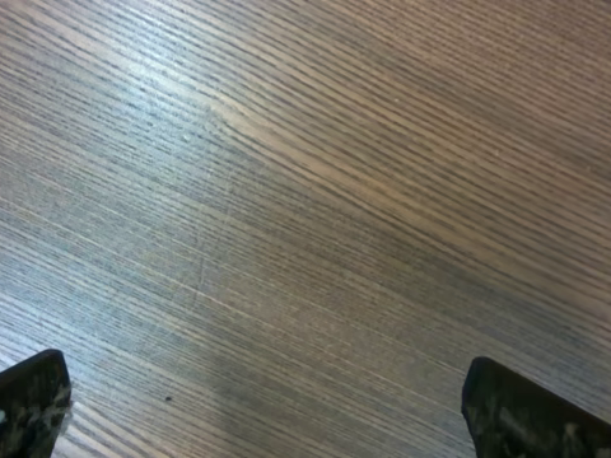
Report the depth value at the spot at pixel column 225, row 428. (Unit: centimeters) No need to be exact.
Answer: 16
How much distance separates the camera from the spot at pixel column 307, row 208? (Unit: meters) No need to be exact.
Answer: 0.16
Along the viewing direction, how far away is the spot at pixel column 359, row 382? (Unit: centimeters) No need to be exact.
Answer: 16
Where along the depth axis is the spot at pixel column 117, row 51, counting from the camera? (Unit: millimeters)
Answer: 153
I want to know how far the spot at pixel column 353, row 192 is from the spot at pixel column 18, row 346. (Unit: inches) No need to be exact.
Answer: 6
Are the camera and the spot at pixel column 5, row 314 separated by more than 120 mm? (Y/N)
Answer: Y
